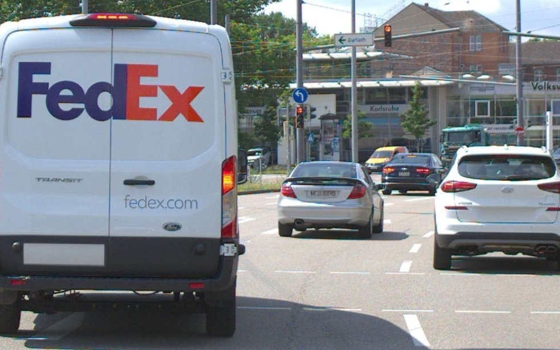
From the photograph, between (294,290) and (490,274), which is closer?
(294,290)

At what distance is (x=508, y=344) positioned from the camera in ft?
51.7

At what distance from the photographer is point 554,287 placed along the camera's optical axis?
890 inches

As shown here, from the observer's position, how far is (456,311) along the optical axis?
18.9 meters

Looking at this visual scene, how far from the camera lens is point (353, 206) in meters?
34.3

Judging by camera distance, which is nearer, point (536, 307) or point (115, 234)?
point (115, 234)

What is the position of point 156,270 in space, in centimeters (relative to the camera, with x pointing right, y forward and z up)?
(-91, 1425, -70)

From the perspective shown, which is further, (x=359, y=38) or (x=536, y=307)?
(x=359, y=38)

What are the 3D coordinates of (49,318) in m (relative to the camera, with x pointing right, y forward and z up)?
(-1.83, 15.31, -1.13)

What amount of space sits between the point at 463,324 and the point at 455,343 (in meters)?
1.79

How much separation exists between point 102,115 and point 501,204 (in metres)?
11.0

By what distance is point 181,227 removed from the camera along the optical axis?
563 inches

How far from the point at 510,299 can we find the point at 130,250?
7.21 m

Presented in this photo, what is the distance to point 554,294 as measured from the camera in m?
21.4

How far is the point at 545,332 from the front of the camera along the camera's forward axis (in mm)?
16871

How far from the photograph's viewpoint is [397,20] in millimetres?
73770

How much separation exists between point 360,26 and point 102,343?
5914 centimetres

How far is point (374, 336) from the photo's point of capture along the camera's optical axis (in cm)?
1624

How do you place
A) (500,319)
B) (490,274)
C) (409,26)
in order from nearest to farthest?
(500,319) → (490,274) → (409,26)

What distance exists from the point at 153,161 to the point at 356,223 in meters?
20.3

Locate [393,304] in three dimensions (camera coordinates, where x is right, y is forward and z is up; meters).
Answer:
(1.14, 19.61, -1.30)

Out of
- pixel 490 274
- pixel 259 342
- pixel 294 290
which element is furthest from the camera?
pixel 490 274

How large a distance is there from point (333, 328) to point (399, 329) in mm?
568
